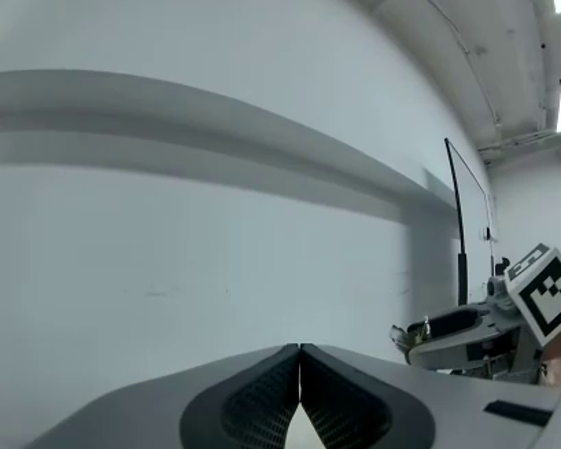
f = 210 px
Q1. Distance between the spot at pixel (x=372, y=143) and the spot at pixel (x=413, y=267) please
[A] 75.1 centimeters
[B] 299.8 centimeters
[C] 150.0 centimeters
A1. [A] 75.1 centimeters

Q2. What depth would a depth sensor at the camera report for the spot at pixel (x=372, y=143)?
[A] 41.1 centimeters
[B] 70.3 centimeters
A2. [B] 70.3 centimeters

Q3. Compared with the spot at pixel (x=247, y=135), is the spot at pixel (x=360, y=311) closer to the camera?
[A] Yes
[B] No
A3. [B] No

